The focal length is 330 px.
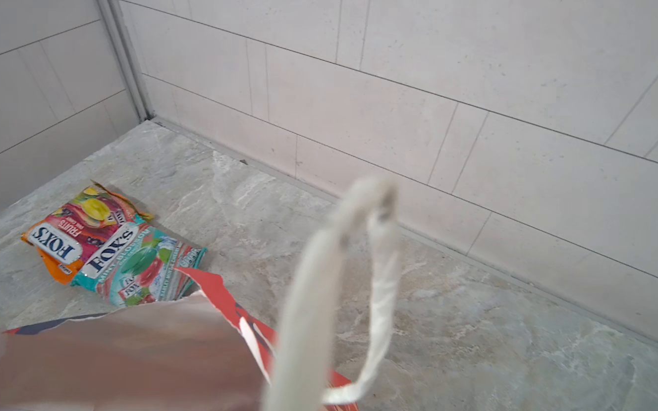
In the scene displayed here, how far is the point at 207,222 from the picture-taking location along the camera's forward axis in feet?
1.786

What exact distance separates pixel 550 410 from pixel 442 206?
0.939 ft

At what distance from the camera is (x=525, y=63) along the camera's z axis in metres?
0.405

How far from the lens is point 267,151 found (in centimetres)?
67.1

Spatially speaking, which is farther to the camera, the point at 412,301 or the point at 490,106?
the point at 412,301

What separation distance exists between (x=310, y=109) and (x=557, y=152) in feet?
1.120

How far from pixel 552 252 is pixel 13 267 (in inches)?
31.05

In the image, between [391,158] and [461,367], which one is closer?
[461,367]

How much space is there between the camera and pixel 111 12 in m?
0.658

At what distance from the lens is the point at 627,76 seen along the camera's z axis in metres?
0.371

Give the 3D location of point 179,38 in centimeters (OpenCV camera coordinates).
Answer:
(-27.3, -27.4, 63.2)

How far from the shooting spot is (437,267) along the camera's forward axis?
1.693ft

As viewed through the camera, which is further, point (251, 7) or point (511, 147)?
point (251, 7)

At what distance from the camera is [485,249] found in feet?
1.788

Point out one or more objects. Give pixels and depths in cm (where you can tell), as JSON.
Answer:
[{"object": "white cord handle", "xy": [306, 356]}, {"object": "teal packet", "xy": [140, 262], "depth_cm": 43.7}]

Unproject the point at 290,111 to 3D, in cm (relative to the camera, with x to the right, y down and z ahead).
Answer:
(-7.0, -14.3, 59.5)

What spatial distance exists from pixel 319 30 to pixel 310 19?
0.018 m

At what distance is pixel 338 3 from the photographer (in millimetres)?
466
